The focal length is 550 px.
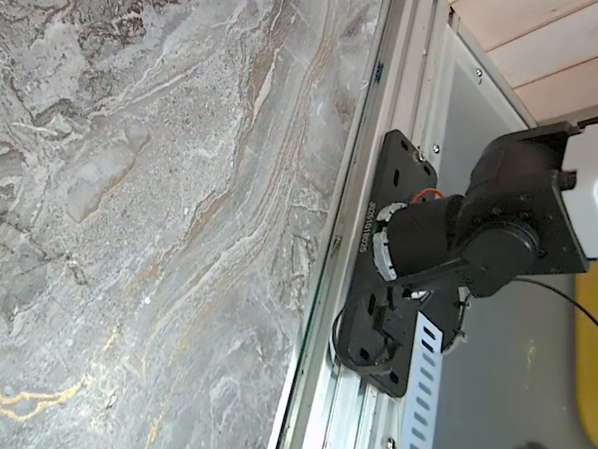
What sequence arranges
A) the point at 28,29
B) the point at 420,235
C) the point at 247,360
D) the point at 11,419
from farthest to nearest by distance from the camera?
the point at 420,235 > the point at 247,360 > the point at 28,29 > the point at 11,419

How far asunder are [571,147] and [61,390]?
12.58 inches

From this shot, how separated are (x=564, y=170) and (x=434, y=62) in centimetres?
25.2

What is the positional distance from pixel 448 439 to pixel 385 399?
8.4 centimetres

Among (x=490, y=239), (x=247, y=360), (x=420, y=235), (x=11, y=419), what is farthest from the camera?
(x=420, y=235)

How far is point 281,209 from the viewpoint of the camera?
385mm

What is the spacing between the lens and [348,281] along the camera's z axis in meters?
0.418

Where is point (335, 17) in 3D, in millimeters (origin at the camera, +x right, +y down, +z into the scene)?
(30, -169, 474)

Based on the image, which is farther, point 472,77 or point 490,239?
point 472,77

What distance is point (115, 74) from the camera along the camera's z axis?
302 mm

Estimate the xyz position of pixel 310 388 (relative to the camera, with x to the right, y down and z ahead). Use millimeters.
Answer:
(5, 97, 378)

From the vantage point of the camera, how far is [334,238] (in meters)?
0.420

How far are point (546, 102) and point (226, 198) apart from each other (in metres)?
0.522

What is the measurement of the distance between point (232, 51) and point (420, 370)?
27.2cm

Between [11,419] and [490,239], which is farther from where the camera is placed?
[490,239]

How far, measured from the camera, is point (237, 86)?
0.372 m

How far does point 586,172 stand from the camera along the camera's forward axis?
342mm

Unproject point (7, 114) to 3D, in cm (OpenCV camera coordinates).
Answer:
(-14.4, -5.1, 25.4)

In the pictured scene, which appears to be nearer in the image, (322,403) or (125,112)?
(125,112)

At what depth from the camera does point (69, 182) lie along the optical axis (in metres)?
0.274

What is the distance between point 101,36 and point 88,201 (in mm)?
91

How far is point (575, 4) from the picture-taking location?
0.605 meters

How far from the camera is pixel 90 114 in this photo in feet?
0.943
